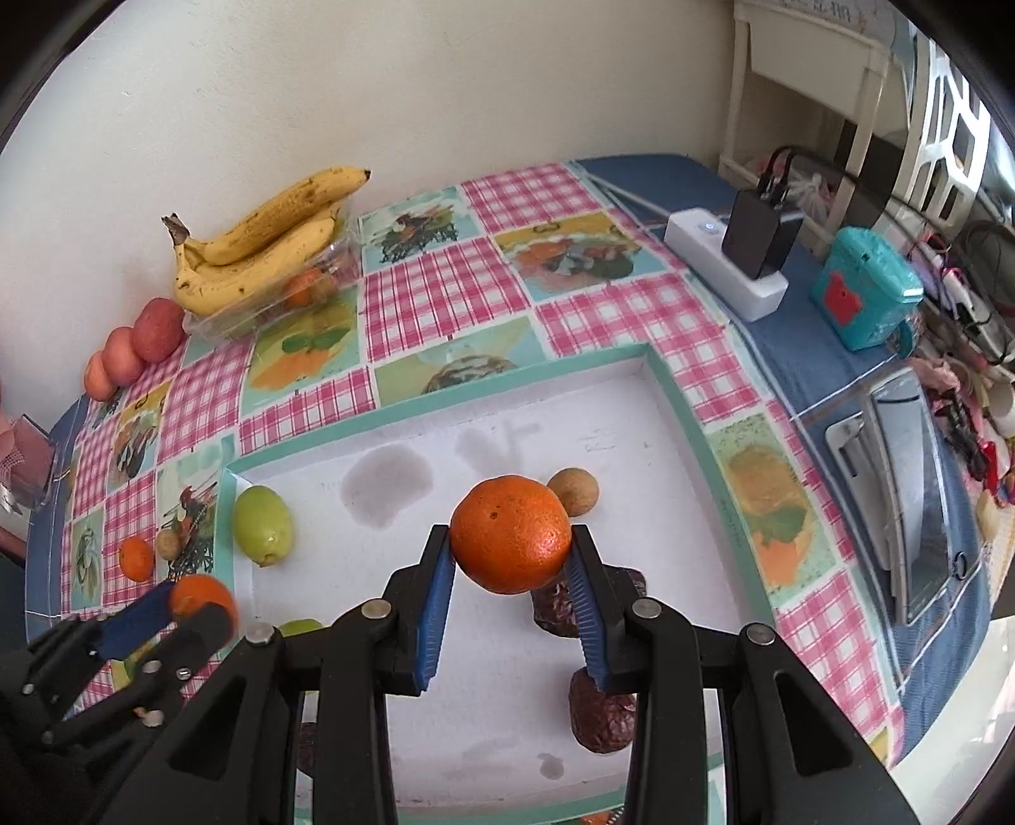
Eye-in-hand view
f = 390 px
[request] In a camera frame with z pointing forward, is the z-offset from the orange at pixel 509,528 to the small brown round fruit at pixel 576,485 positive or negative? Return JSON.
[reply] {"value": "positive"}
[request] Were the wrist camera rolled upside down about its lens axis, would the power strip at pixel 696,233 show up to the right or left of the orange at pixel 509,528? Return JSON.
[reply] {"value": "left"}
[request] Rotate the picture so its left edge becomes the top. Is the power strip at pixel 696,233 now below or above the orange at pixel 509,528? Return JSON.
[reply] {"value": "below"}
